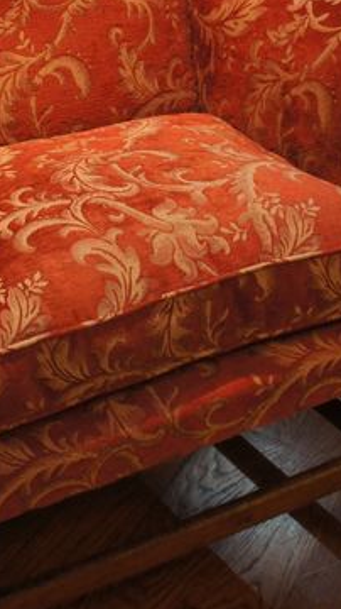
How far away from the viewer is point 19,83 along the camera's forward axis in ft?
5.42

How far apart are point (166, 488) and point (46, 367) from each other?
54 cm

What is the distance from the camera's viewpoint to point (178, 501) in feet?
5.77

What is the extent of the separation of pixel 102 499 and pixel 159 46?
61 cm

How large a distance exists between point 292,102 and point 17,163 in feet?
1.19

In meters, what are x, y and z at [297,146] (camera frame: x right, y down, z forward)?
(0.16, -0.20, 1.65)

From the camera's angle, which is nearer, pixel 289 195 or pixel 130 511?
pixel 289 195

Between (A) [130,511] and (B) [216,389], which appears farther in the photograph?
(A) [130,511]

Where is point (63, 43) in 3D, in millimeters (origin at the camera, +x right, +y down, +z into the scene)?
(-140, -341, 1675)

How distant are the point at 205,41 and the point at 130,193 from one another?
417 mm

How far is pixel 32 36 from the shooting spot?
1.65 meters

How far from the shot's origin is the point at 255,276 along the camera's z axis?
138cm

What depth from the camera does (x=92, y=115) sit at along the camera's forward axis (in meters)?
1.72

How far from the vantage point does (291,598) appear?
1.64m

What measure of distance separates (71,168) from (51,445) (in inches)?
13.9

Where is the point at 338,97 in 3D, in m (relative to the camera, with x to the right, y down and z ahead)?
(0.21, -0.25, 1.59)

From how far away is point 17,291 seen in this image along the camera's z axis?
1.29 meters

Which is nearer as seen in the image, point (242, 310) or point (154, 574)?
point (242, 310)

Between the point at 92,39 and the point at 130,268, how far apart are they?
0.49 m

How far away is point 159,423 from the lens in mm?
1394

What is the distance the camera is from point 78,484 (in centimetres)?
138
